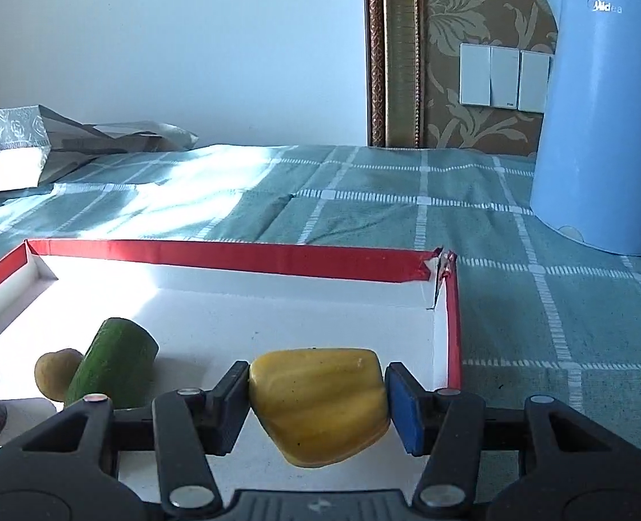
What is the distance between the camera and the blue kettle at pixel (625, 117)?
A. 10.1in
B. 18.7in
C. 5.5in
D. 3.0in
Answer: A
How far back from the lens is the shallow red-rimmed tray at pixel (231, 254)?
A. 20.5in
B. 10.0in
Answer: B
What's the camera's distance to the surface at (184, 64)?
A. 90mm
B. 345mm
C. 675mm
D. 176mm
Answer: C
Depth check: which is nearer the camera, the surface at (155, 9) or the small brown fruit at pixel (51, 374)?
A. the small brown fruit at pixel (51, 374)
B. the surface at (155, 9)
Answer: A
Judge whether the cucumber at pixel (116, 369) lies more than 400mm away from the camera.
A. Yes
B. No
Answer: B
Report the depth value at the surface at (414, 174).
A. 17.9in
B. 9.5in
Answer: A
